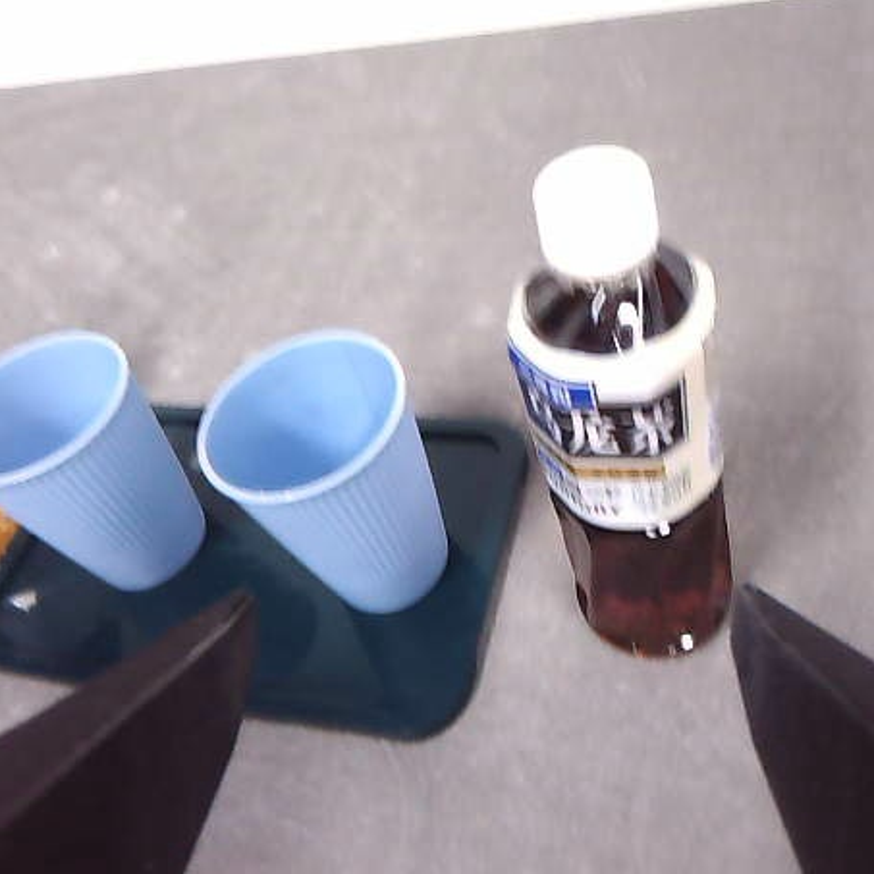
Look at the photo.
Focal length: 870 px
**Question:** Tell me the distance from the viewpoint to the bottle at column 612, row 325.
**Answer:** Close to 22.8 cm.

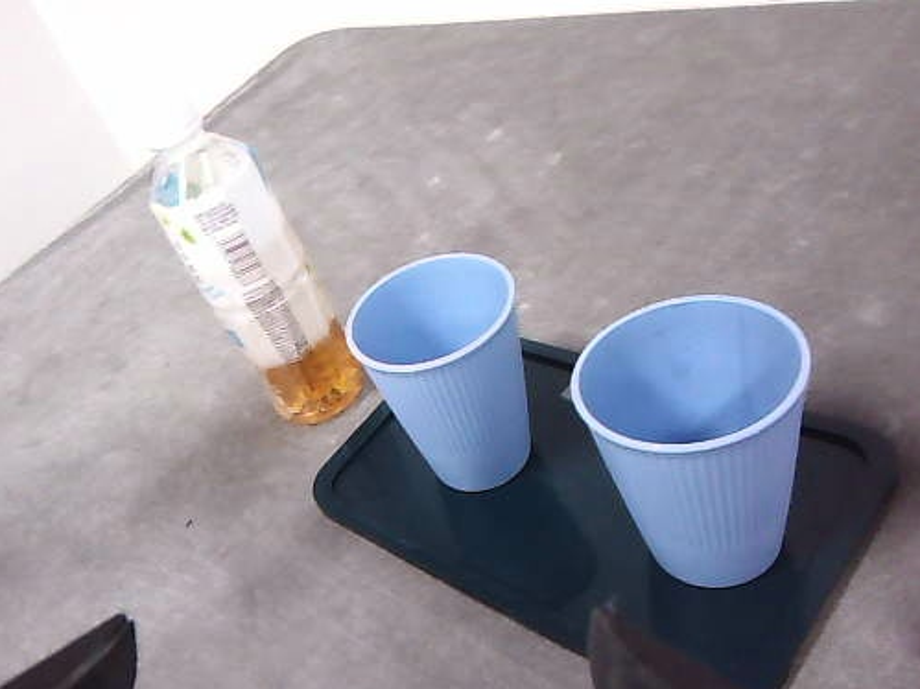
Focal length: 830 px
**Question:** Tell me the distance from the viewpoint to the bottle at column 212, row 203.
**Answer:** Close to 41.2 cm.

